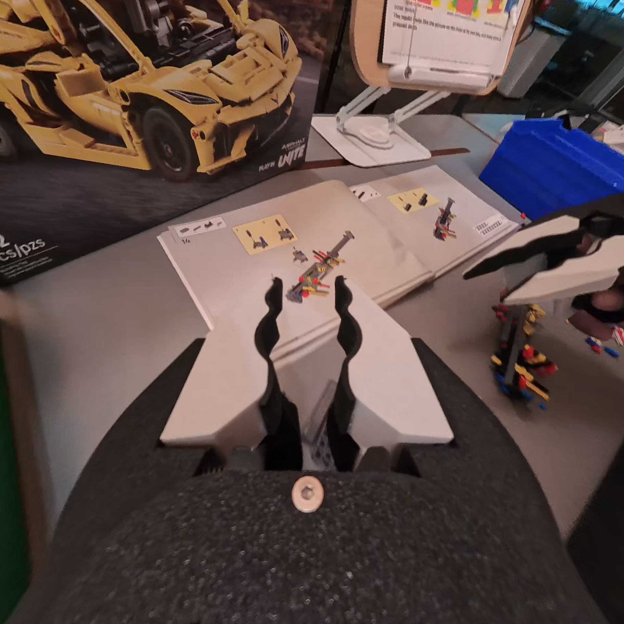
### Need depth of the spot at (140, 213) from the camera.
25.7 cm

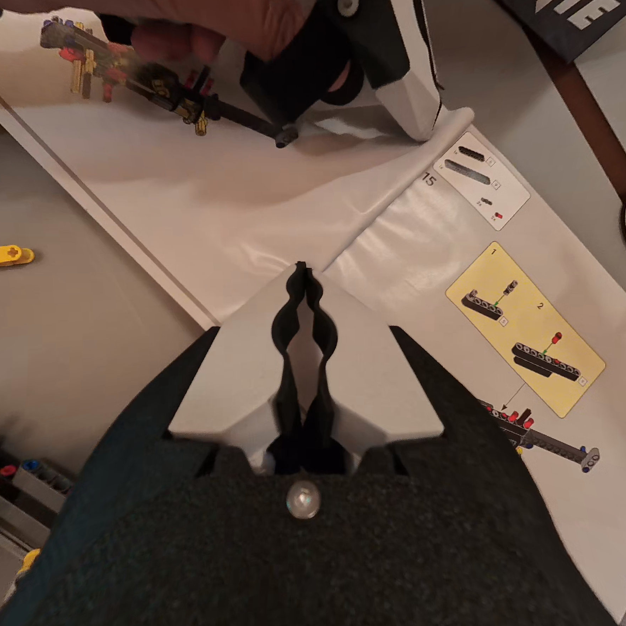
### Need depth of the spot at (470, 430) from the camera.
6.6 cm

